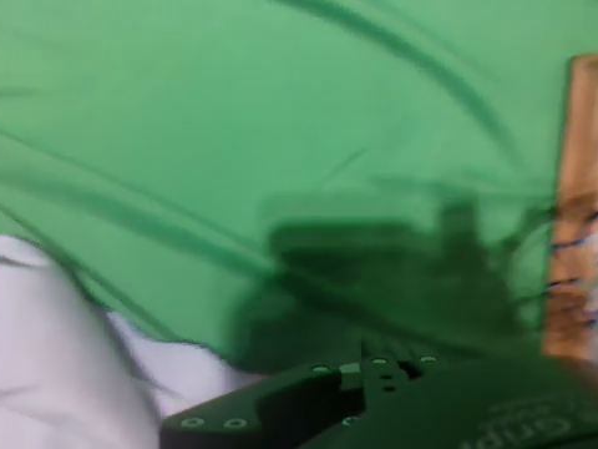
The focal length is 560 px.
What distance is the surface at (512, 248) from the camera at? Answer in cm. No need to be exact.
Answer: 41 centimeters.
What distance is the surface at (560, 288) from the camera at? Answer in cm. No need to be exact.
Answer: 41 centimeters.
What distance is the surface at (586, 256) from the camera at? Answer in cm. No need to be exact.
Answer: 40 centimeters.
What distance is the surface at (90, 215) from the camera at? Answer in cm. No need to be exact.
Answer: 37 centimeters.
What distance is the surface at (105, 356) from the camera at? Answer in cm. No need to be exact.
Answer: 34 centimeters.
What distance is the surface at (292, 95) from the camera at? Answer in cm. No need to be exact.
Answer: 37 centimeters.
